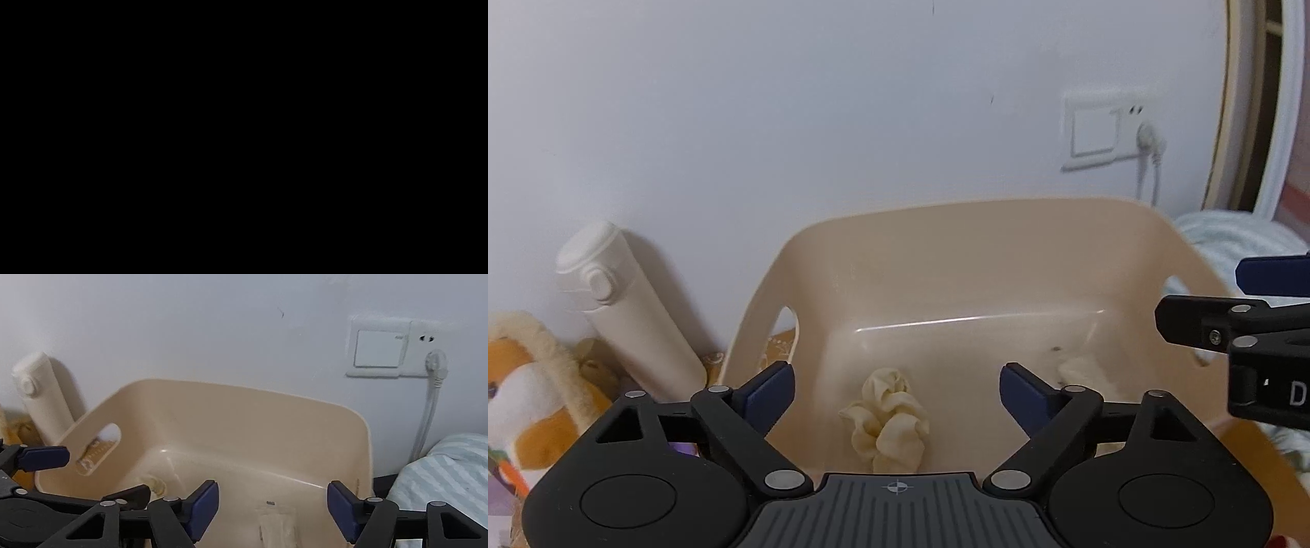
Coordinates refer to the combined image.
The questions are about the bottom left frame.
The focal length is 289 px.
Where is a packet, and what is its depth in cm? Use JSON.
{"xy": [281, 535], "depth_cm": 28.0}
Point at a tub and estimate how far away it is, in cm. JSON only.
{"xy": [263, 420], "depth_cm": 32.4}
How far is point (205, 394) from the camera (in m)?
0.330
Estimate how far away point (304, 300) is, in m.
0.330
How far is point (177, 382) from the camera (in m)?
0.329
